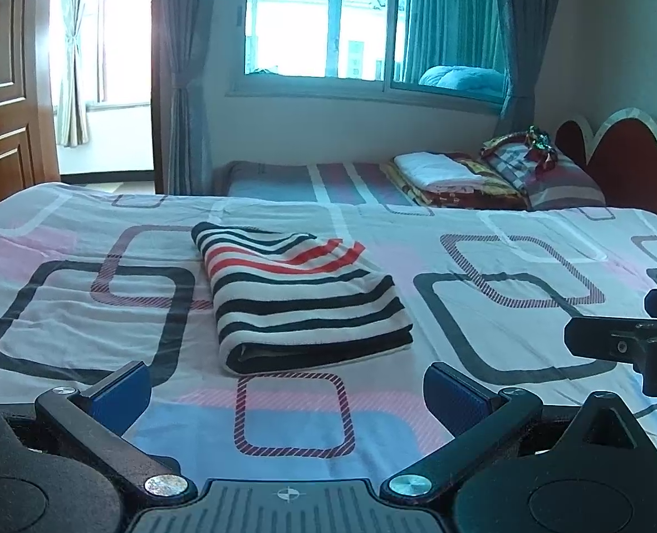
1. Which sits in front relative to the camera, the folded striped garment seen at x=300, y=301 or the red headboard seen at x=634, y=165?
the folded striped garment
2. What depth does the camera see the surface at x=82, y=168 at in m?
3.15 meters
3. What's the camera's distance to the patterned bed sheet seen at x=66, y=304 in m?
0.47 meters
